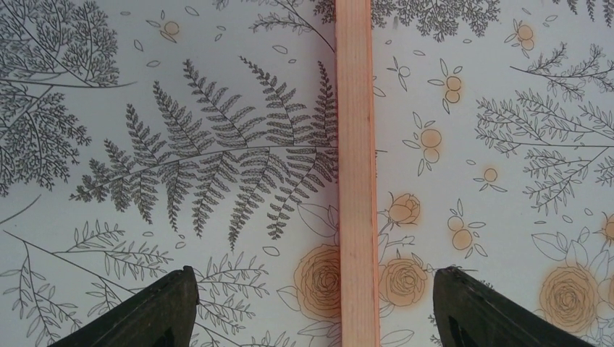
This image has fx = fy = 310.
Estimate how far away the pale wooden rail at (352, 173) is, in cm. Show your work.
Real size ≈ 1.9 cm
Endpoints: (339, 173), (374, 173)
Size in the image = 374 − 339 = 35 px
Distance from the camera = focal length × real size ÷ size in the image = 310 × 1.9 ÷ 35 = 16.8 cm
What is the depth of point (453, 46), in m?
0.187
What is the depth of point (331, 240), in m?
0.169
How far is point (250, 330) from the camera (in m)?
0.160
